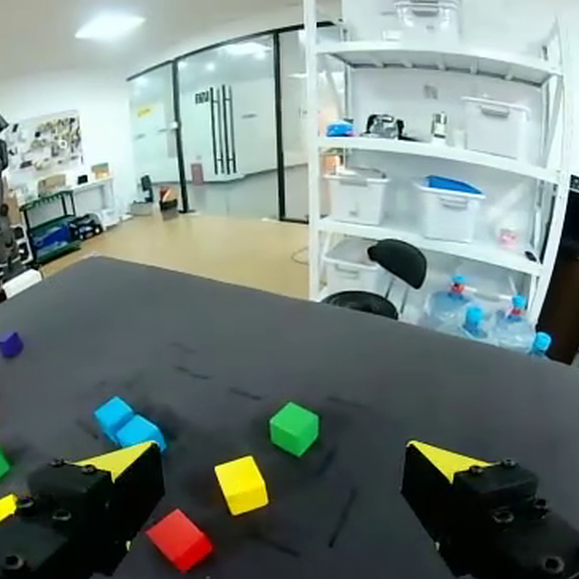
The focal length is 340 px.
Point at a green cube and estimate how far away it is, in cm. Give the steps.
Pixel: (293, 428)
Endpoints: (284, 449), (304, 407)
Apparent size = sqrt((304 - 284)^2 + (449 - 407)^2) = 47 px
True size: about 4.0 cm
Distance = focal length * true size / apparent size = 340 * 4.0 / 47 = 28.9 cm
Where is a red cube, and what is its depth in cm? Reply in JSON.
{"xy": [180, 538], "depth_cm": 18.0}
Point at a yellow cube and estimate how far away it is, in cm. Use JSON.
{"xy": [240, 482], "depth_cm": 22.0}
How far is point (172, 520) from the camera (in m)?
0.190
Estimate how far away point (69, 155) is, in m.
3.088
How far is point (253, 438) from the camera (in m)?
0.292
